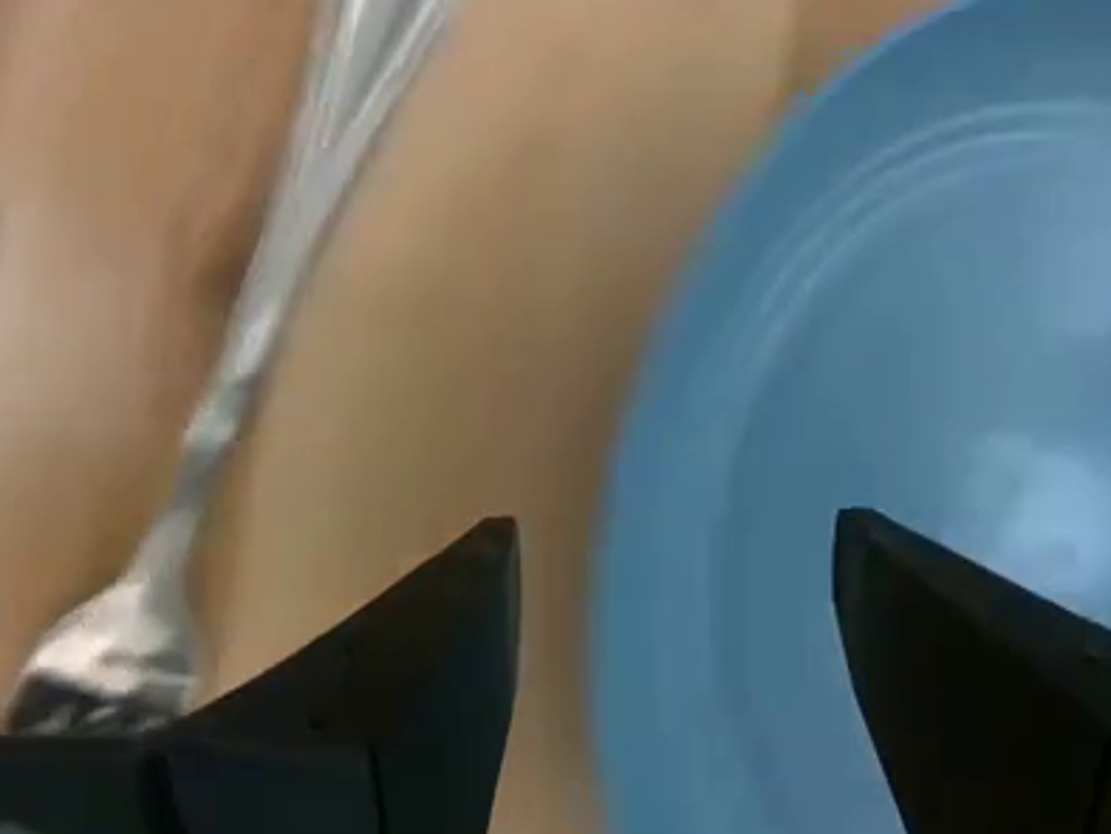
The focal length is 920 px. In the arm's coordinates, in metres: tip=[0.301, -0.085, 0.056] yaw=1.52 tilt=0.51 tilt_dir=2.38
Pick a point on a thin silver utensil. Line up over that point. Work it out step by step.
Thin silver utensil: pixel (111, 671)
Going straight down, the gripper lands at: (526, 508)
Error right in the image: about -0.069 m
Error up in the image: about -0.024 m
Image right, in the arm's axes = (cos(yaw), sin(yaw)) = (cos(1.52), sin(1.52)) = (0.051, 0.999)
Image up, in the arm's axes = (-sin(yaw), cos(yaw)) = (-0.999, 0.051)
Move = error right * image right + error up * image up = -0.069 * (0.051, 0.999) + (-0.024) * (-0.999, 0.051) = (0.020, -0.070) m
New position = tip + move = (0.301, -0.085) + (0.020, -0.070) = (0.321, -0.155) m
Distance to move = sqrt(0.020^2 + (-0.070)^2) = 0.073 m
Lined up already (within 0.02 m)? 0.073 >= 0.02, so no
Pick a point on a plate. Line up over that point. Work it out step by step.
Plate: pixel (1072, 323)
Going straight down, the gripper lands at: (526, 508)
Error right in the image: about 0.123 m
Error up in the image: about 0.038 m
Image right, in the arm's axes = (cos(yaw), sin(yaw)) = (cos(1.52), sin(1.52)) = (0.051, 0.999)
Image up, in the arm's axes = (-sin(yaw), cos(yaw)) = (-0.999, 0.051)
Move = error right * image right + error up * image up = 0.123 * (0.051, 0.999) + 0.038 * (-0.999, 0.051) = (-0.032, 0.125) m
New position = tip + move = (0.301, -0.085) + (-0.032, 0.125) = (0.269, 0.040) m
Distance to move = sqrt((-0.032)^2 + 0.125^2) = 0.129 m
Lined up already (within 0.02 m)? 0.129 >= 0.02, so no
